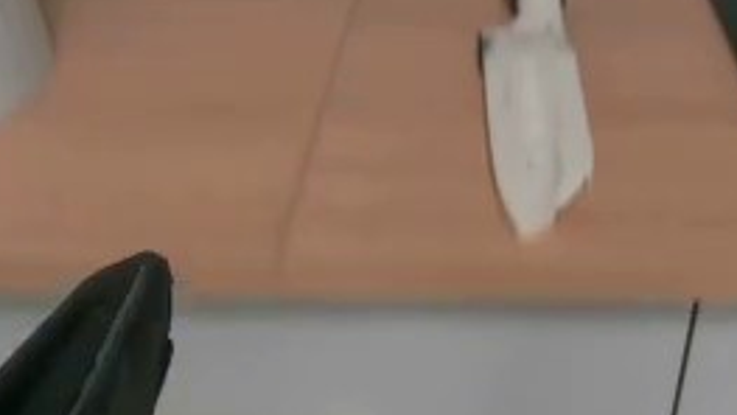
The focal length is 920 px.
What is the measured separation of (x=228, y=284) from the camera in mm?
326

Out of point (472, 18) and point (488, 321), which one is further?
point (472, 18)

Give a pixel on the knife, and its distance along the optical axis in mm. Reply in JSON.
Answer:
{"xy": [536, 82], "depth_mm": 394}

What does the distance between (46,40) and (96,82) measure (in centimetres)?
3.5

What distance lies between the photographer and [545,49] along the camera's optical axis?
41.6 centimetres

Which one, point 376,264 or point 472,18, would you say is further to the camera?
point 472,18

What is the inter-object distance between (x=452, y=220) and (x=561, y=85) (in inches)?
3.66

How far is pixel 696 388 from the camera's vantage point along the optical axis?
36.1cm

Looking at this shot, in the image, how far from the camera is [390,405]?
0.39m

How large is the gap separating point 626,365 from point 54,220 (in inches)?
9.13

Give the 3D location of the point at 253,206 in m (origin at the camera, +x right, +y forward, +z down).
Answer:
(-0.044, 0.356, 0.000)

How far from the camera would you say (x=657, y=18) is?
1.514 feet

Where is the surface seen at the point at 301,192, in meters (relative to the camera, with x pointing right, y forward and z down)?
(-0.026, 0.362, -0.005)

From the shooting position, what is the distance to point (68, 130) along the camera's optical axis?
41.3cm

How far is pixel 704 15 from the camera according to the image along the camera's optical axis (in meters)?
0.46

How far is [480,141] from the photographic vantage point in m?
0.38

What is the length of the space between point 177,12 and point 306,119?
0.14 metres
